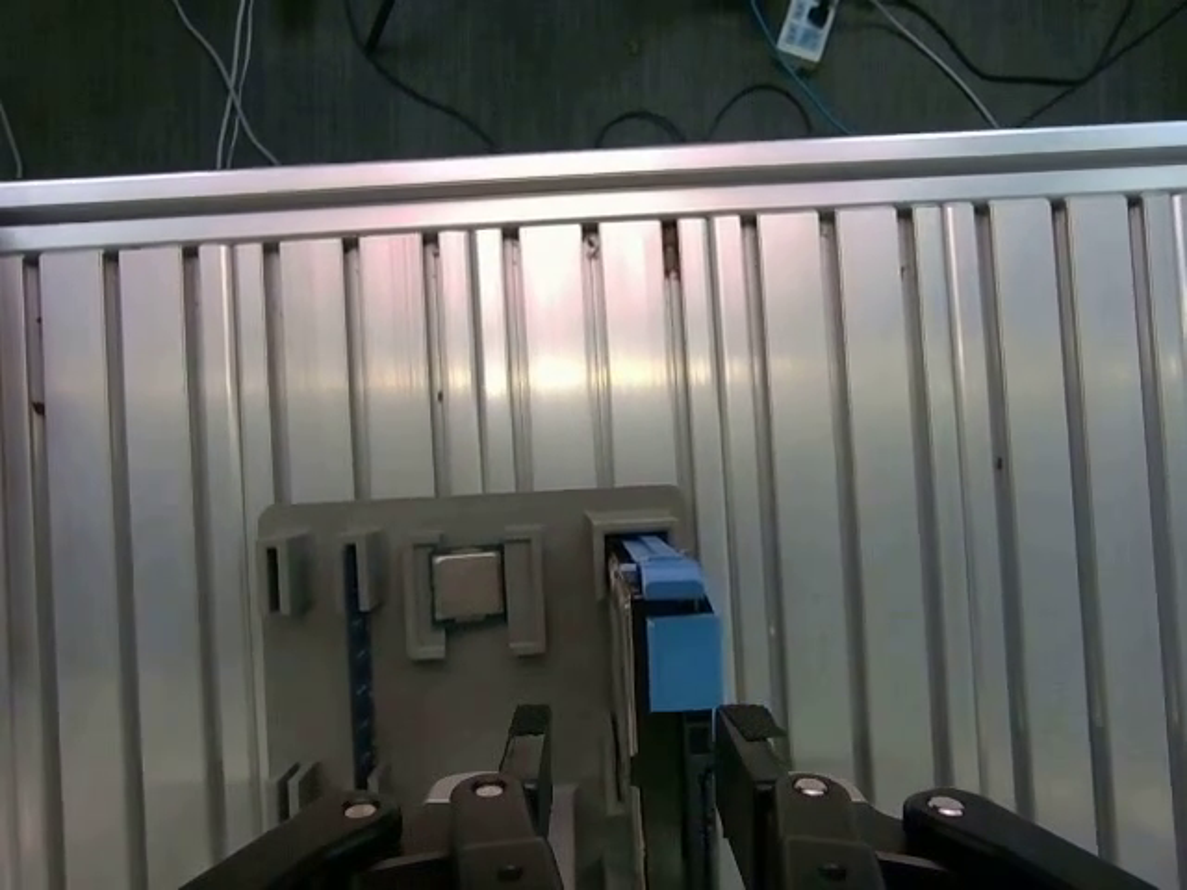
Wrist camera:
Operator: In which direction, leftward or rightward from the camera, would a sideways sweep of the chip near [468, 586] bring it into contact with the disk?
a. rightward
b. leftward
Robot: a.
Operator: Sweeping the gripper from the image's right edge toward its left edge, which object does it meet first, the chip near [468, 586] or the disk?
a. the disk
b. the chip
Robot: a.
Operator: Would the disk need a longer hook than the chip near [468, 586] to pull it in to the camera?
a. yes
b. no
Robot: b.
